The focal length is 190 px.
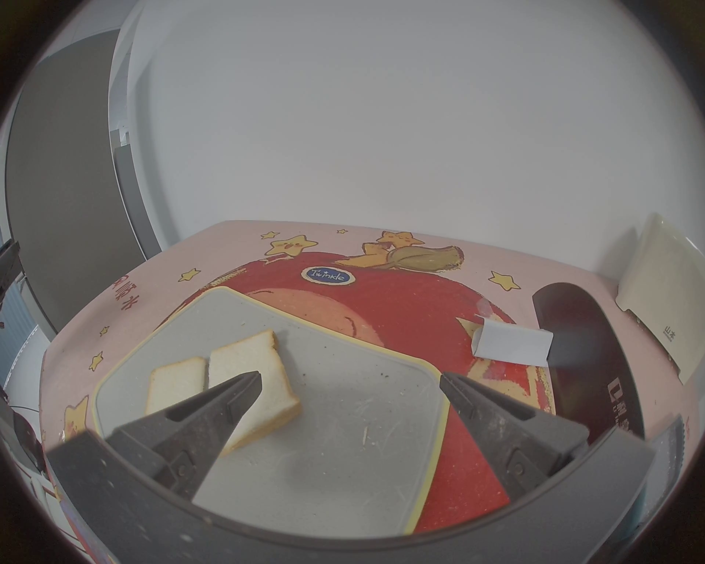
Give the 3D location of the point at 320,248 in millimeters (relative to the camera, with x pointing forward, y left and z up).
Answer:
(279, 45, 50)

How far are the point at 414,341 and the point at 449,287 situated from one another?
0.09m

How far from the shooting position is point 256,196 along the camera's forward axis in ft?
1.32

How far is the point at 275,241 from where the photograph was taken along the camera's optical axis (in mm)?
314

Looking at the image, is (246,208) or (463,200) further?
(246,208)

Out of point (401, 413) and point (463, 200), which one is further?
point (463, 200)

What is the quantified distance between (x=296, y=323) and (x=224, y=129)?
1.663ft

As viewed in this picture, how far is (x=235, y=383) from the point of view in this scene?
74mm

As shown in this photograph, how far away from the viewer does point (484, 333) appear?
0.11 meters

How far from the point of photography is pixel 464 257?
24.2 centimetres

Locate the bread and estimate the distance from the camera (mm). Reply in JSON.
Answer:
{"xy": [257, 355], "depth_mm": 116}

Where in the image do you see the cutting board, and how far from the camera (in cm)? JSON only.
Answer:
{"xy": [353, 440], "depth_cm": 8.2}

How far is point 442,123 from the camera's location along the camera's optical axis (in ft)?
0.69

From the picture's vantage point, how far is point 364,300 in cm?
17.8

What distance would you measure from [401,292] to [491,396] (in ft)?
0.43

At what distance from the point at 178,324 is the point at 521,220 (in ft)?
1.57

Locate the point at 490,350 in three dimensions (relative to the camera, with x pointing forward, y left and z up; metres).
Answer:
(0.112, -0.097, -0.048)

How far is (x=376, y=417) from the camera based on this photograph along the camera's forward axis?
0.09 meters
